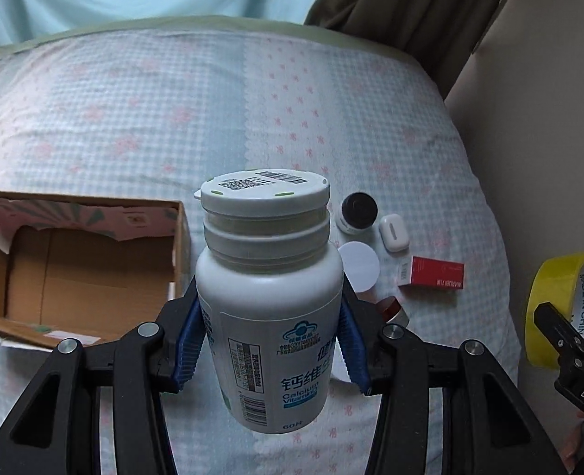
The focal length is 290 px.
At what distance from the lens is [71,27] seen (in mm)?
486

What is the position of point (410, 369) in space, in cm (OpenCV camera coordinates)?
(3.3, 3.7, 6.8)

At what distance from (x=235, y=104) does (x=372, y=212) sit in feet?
0.92

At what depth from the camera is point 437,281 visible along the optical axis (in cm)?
36.4

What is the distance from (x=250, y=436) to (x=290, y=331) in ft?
0.95

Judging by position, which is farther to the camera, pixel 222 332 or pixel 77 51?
pixel 77 51

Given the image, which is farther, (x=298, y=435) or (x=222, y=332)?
(x=298, y=435)

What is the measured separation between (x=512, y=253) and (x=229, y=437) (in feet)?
2.15

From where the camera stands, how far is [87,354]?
6.8 cm

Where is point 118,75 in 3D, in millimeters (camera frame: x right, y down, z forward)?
(-322, -296, 397)

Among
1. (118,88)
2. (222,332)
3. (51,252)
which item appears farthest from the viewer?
(118,88)

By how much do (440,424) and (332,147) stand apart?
18.85 inches

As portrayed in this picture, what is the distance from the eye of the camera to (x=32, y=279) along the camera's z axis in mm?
261

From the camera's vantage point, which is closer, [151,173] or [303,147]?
[151,173]

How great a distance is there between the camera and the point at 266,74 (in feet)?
1.53

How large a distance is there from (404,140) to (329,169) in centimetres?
18.3

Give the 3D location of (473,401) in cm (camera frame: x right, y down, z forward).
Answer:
(4.7, 4.4, 5.4)

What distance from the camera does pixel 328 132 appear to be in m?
0.45

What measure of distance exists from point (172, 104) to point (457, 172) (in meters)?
0.55

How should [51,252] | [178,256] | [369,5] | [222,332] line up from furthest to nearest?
[369,5], [51,252], [178,256], [222,332]

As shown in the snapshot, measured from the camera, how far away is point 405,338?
80 mm

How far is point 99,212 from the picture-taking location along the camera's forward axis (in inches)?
10.08

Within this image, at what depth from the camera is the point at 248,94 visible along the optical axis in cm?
44.2
